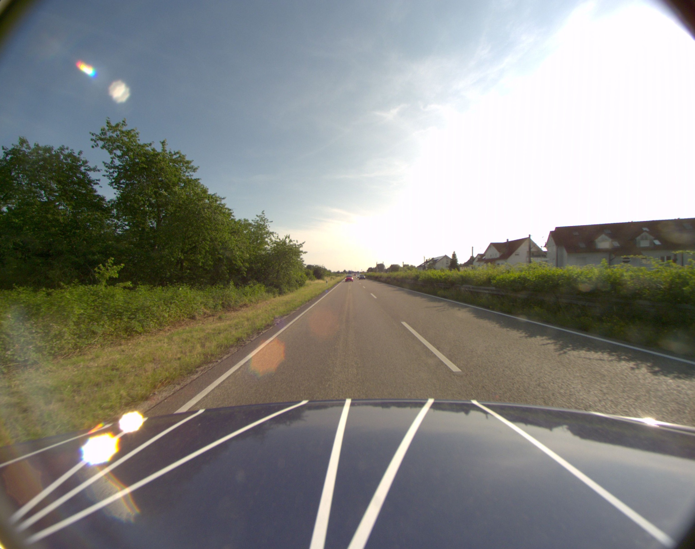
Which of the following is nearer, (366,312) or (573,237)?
(366,312)

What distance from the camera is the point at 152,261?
615 inches

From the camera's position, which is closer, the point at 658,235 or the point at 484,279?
the point at 484,279

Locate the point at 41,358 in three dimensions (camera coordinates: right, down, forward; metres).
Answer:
(-6.88, 1.82, 5.46)

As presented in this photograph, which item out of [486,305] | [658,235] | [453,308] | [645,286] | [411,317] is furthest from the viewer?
[658,235]

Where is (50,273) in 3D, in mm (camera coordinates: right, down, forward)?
(-15665, -178, 12802)

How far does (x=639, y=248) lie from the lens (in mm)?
41399

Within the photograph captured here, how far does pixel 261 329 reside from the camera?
7.75 metres

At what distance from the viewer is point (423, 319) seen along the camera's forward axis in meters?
8.77

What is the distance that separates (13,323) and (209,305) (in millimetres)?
7424

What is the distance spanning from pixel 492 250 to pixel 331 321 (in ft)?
250

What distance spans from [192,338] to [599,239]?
62.1 m

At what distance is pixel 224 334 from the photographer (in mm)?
7412

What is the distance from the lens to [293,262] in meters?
23.4

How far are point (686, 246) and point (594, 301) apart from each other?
191 ft

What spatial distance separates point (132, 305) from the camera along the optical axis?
812cm

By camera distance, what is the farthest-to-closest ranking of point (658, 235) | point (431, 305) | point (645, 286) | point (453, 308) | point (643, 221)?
point (643, 221) → point (658, 235) → point (431, 305) → point (453, 308) → point (645, 286)

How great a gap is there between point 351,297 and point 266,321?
9.05 m

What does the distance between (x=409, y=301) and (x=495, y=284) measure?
4846 millimetres

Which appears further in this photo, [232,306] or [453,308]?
[232,306]

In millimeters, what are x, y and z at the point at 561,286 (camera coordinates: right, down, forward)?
(6488, 287, 7450)

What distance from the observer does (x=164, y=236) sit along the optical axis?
15.0 metres

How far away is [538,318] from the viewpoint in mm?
7386
